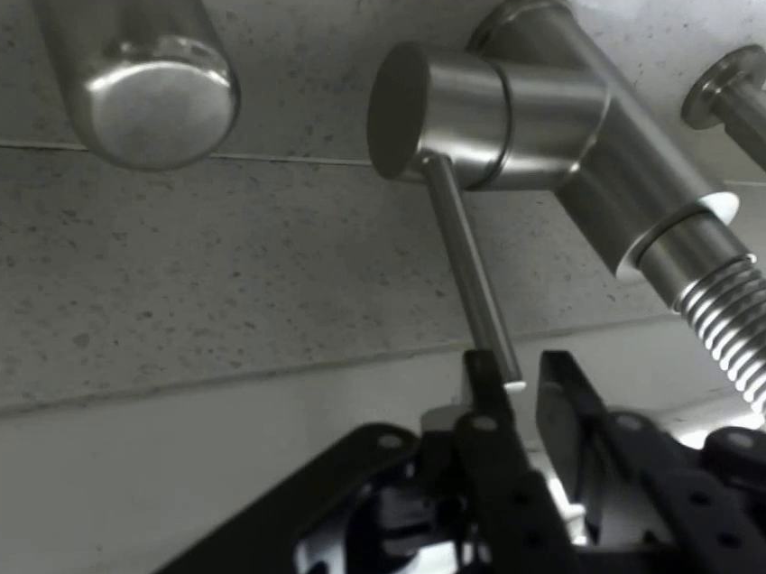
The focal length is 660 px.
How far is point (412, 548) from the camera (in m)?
0.123
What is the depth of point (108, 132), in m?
0.158
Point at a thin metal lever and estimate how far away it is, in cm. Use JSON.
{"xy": [467, 260], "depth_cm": 18.6}
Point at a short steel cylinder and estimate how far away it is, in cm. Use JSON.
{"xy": [161, 108], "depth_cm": 15.9}
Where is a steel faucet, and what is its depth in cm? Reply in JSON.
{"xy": [626, 189], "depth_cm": 22.6}
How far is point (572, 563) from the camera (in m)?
0.081
